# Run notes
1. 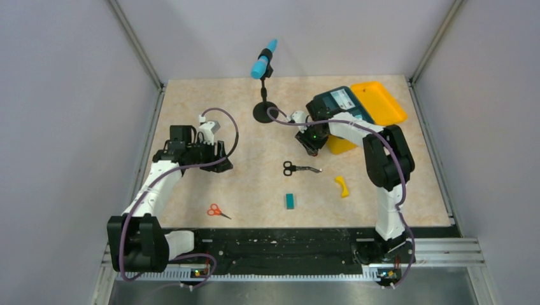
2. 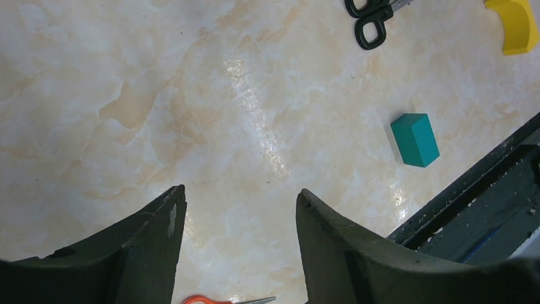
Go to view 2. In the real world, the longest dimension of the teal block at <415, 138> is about 57 mm.
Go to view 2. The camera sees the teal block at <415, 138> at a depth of 305 mm.
